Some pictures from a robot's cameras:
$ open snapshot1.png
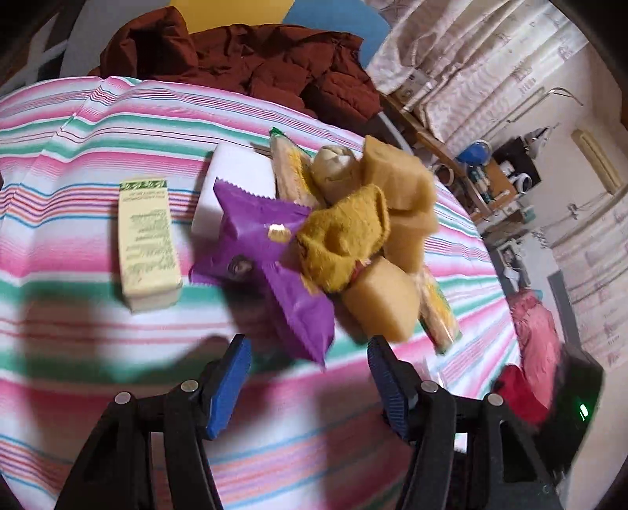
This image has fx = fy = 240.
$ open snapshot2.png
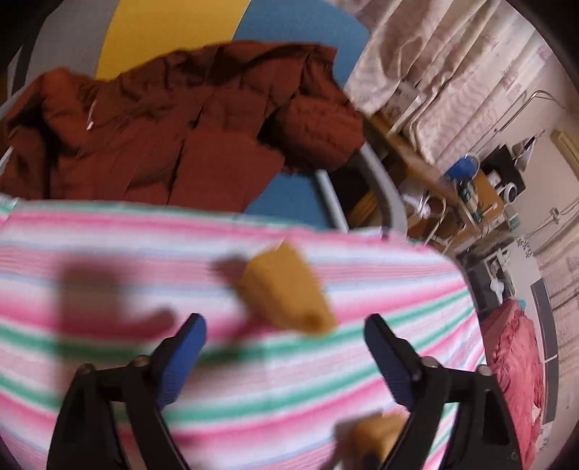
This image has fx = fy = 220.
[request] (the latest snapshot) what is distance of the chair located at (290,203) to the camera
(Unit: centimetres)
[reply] 54.9
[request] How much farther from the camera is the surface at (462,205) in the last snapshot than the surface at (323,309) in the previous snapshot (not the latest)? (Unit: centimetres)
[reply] 95.6
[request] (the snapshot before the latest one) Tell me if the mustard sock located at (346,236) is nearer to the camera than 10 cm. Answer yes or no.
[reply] no
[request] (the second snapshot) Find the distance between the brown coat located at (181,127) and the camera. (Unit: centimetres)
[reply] 43.2
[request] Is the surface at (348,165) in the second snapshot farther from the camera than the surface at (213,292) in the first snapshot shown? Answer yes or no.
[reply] yes
